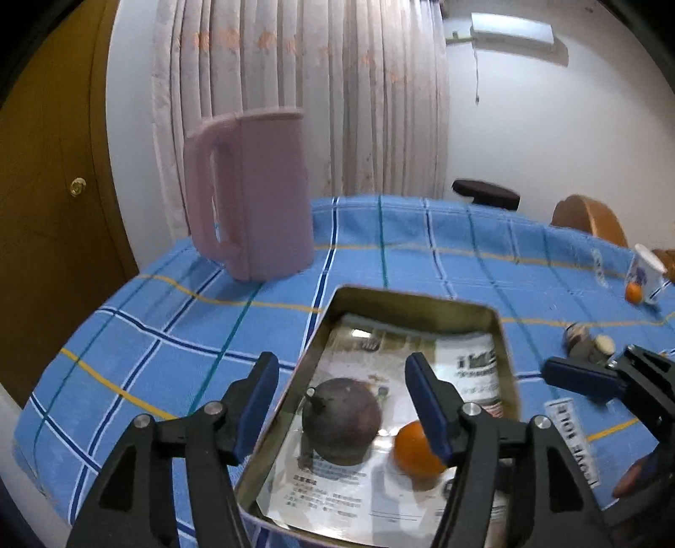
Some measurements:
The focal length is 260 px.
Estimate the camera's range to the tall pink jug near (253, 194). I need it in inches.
10.7 in
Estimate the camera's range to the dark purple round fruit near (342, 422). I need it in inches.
5.1 in
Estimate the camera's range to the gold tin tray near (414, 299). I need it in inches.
8.8 in
